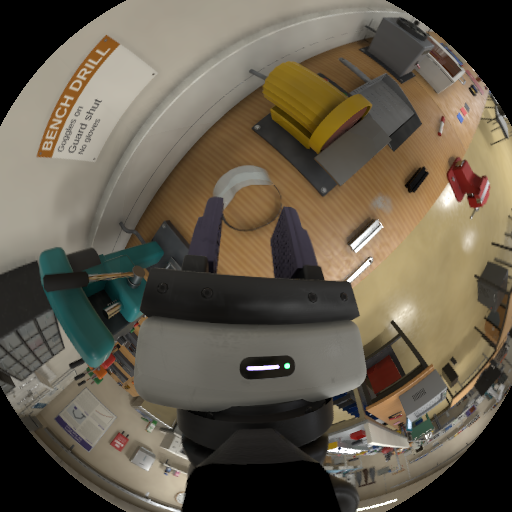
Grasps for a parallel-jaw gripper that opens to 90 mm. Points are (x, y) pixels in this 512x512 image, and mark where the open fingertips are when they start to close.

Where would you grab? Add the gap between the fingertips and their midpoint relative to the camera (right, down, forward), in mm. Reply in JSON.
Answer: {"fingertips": [[354, 228], [374, 238]], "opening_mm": 72, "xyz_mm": [305, -63, 414]}

